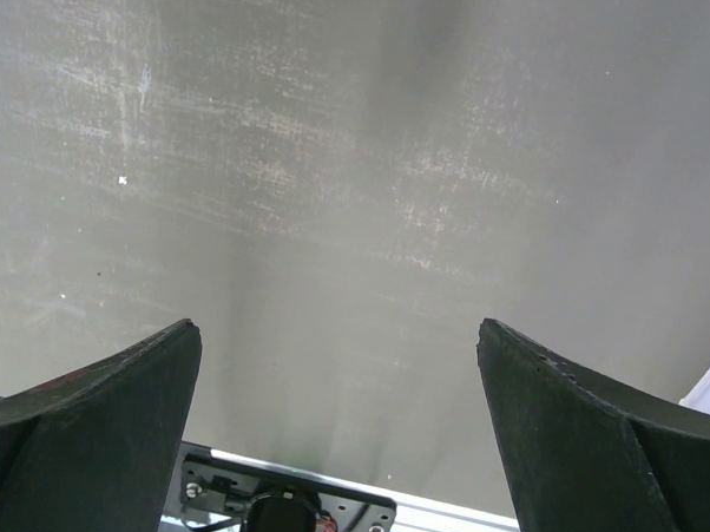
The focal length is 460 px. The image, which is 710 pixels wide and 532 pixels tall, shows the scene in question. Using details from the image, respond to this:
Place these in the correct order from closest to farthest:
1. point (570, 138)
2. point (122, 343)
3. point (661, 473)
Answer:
1. point (661, 473)
2. point (570, 138)
3. point (122, 343)

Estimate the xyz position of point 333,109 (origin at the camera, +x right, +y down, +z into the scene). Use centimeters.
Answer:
(-1.2, -8.6, 25.4)

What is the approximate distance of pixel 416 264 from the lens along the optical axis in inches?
11.70

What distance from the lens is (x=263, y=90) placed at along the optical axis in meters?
0.252

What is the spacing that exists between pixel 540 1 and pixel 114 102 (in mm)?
234

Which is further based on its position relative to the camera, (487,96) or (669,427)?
(487,96)

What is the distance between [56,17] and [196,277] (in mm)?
168

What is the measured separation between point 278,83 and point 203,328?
186mm

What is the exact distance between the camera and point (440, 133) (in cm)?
25.5

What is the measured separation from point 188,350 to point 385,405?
0.252 metres

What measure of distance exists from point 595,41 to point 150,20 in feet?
0.745

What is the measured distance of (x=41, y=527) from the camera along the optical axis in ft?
0.233

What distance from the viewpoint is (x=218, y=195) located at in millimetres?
286

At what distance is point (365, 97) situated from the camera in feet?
0.818

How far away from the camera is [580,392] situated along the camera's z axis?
0.089 m

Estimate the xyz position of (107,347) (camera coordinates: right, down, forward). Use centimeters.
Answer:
(-19.5, 6.4, 36.0)

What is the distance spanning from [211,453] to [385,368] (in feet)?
0.633

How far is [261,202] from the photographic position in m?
0.286

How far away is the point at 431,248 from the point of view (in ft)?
0.953

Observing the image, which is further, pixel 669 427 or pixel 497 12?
pixel 497 12

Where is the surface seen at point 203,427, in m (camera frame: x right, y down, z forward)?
(-0.131, 0.140, 0.397)

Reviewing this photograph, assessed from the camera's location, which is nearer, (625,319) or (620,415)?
(620,415)

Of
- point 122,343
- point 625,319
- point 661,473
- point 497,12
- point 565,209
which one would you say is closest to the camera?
point 661,473
